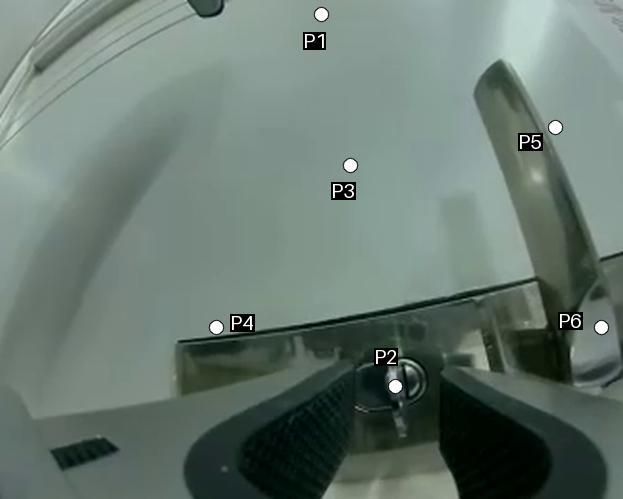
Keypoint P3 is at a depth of 186 mm.
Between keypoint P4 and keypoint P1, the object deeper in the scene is keypoint P1.
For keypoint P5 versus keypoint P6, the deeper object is keypoint P5.
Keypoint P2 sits 131 mm from the camera.
